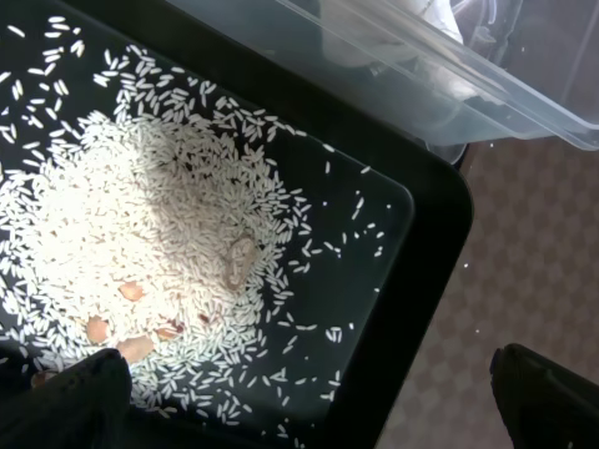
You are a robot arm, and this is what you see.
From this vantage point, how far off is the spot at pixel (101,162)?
approximately 7.6 in
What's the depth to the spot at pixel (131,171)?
approximately 7.8 in
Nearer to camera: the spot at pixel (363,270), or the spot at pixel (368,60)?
the spot at pixel (368,60)
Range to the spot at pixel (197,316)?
approximately 8.2 in
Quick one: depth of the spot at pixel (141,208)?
approximately 7.8 in
